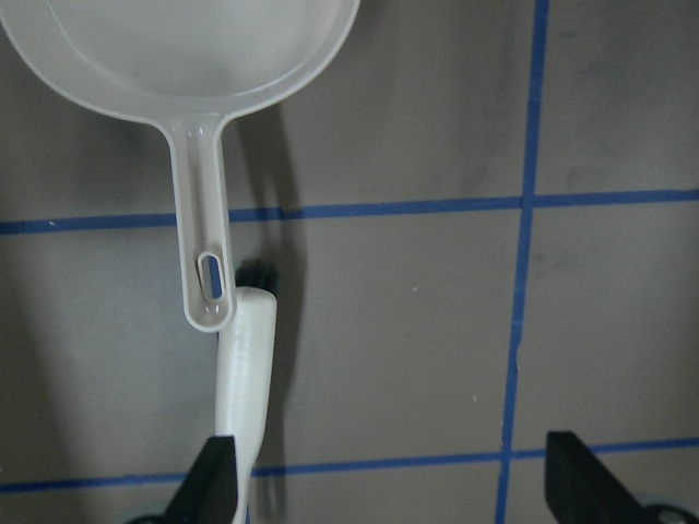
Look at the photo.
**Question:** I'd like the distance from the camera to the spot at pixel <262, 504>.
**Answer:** 0.469 metres

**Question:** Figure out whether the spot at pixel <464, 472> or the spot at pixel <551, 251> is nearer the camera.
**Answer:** the spot at pixel <551, 251>

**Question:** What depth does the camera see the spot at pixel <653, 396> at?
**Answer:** 0.457 metres

